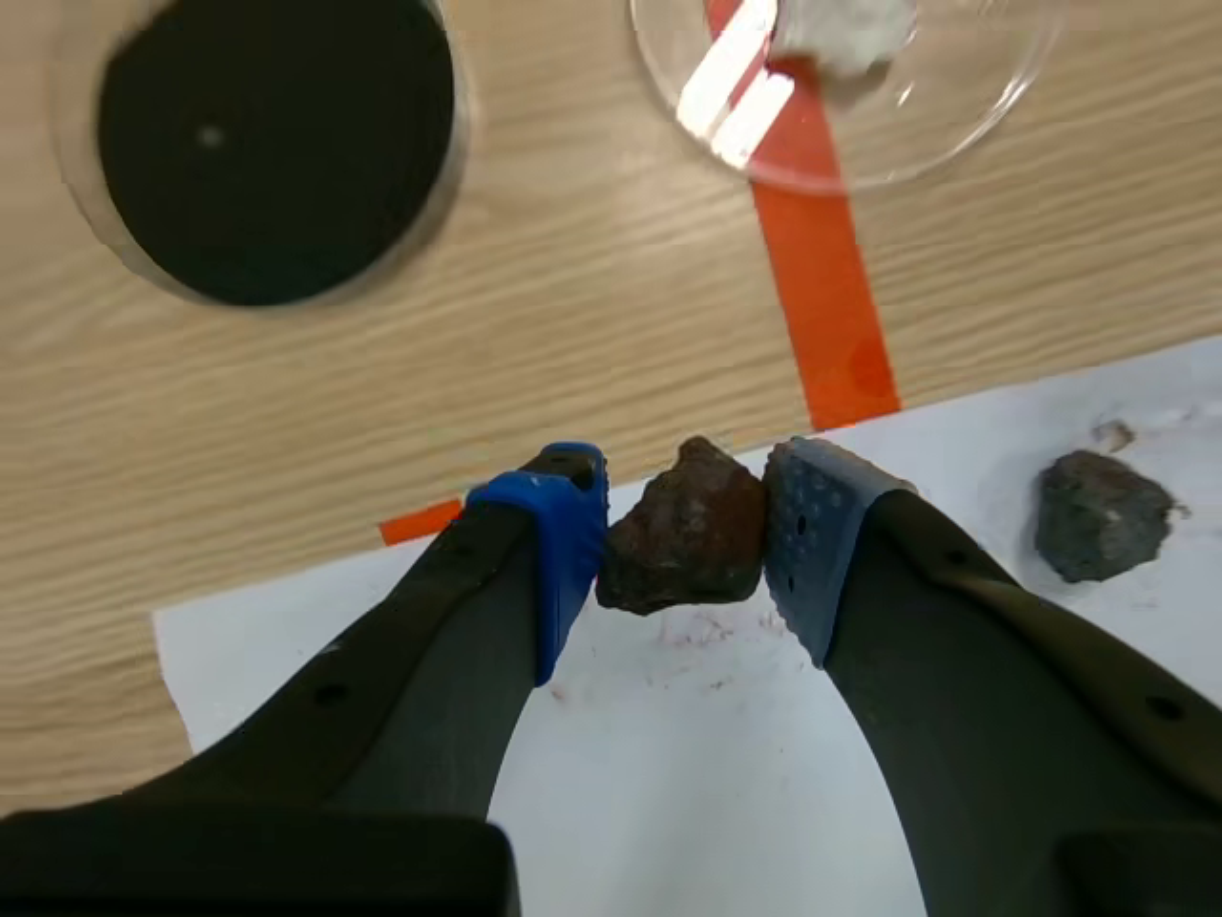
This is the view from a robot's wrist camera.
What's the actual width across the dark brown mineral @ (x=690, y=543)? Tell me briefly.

I'd estimate 1.0 inches.

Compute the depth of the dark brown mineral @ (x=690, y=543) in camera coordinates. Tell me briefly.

Approximately 5.1 inches.

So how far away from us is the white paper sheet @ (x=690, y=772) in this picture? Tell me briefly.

6.9 inches or so.

